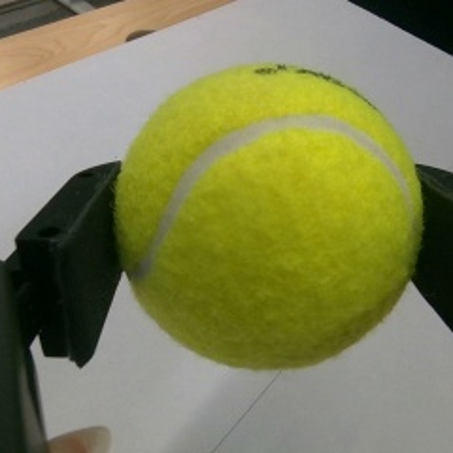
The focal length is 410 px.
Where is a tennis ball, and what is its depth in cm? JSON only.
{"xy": [270, 202], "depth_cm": 5.9}
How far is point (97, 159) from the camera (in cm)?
29.5
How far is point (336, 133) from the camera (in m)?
0.06
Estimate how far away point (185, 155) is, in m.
0.06
